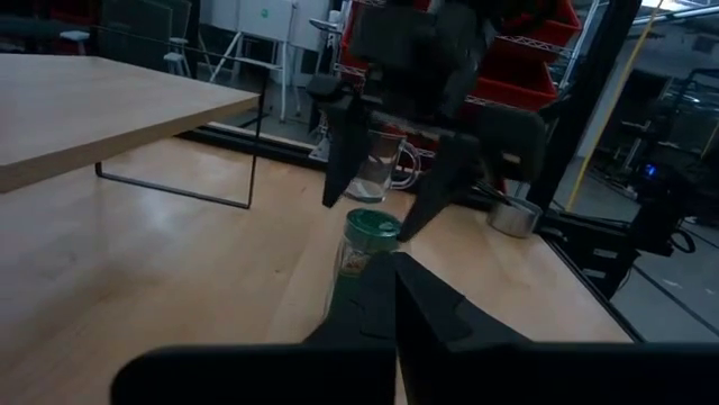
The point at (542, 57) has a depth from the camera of 179.4 cm.
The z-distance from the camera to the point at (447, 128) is 24.7 cm.
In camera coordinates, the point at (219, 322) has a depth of 28.7 cm.
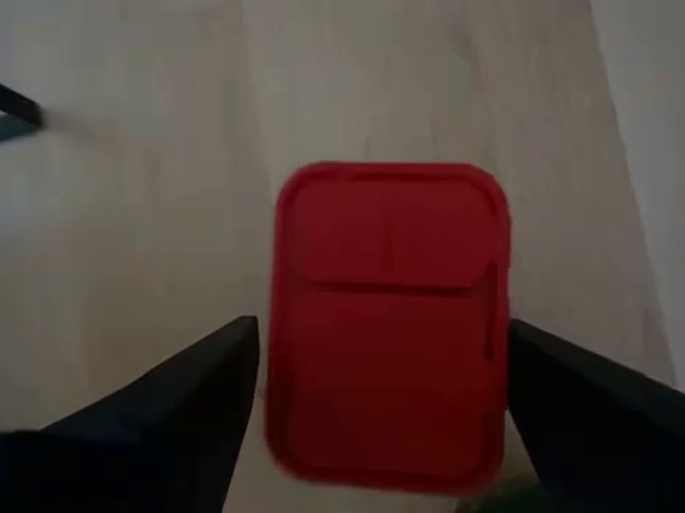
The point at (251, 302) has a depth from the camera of 17.2 cm.
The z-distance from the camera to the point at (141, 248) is 17.9 cm.
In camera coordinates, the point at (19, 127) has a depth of 18.9 cm.
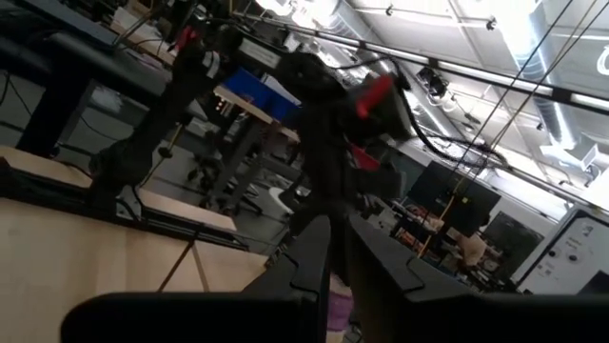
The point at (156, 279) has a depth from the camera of 59.0 cm.
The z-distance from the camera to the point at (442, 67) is 302.0 cm.
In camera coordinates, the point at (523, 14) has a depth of 245.6 cm.
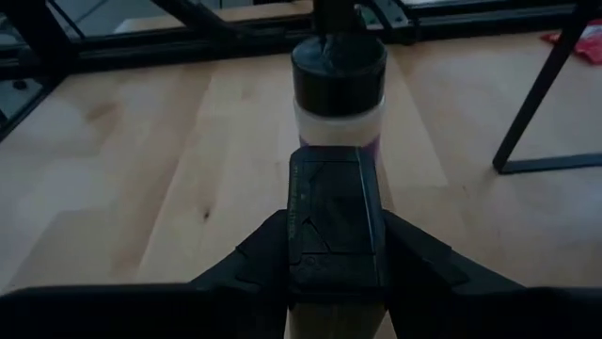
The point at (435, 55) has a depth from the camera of 36.2 cm.
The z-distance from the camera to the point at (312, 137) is 15.7 cm.
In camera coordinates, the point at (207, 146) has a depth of 28.6 cm.
